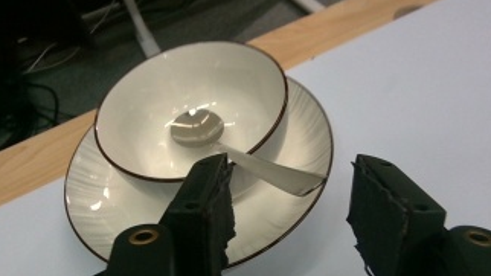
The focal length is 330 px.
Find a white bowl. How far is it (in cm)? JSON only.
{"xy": [221, 77], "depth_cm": 22.9}
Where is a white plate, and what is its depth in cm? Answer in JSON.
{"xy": [116, 202], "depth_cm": 22.9}
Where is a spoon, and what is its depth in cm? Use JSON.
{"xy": [198, 125], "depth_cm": 23.4}
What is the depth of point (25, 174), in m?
0.30
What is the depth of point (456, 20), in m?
0.32
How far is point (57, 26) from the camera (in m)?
1.39
